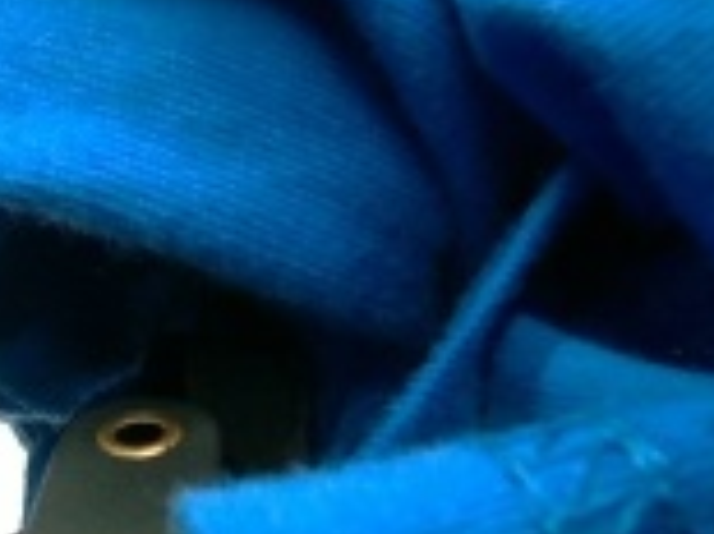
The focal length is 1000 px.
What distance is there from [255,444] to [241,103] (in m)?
0.03

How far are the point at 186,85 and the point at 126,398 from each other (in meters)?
0.03

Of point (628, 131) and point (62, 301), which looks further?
point (62, 301)

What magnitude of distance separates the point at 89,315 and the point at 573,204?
0.147 feet

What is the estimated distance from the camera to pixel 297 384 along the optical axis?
0.09m

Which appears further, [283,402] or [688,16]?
[283,402]

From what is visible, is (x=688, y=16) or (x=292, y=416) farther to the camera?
(x=292, y=416)

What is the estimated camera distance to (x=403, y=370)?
8.7cm

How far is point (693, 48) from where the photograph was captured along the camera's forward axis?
0.06m

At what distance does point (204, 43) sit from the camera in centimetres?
7.5

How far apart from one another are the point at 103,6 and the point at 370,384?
0.04 m

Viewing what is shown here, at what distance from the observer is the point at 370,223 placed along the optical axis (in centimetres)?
7.9

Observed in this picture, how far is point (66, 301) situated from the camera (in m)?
0.09

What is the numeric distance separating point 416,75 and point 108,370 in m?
0.04

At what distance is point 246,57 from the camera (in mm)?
76

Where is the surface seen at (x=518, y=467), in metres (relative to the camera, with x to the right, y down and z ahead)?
(0.010, 0.012, 0.062)

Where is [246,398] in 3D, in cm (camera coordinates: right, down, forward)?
(-1.0, 1.1, 8.7)

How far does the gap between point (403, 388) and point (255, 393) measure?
13 millimetres

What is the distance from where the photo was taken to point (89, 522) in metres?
0.07

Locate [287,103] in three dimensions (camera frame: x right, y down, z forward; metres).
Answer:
(-0.005, -0.013, 0.077)

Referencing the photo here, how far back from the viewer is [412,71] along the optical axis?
0.249 ft
